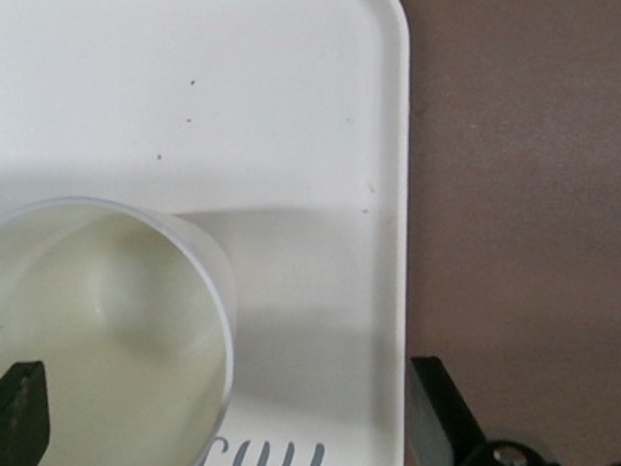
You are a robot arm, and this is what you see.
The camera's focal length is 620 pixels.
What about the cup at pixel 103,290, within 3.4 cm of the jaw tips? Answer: no
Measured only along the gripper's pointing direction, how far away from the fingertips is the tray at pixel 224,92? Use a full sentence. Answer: The remaining forward travel before the fingers are even with the tray at pixel 224,92 is 7.4 cm.
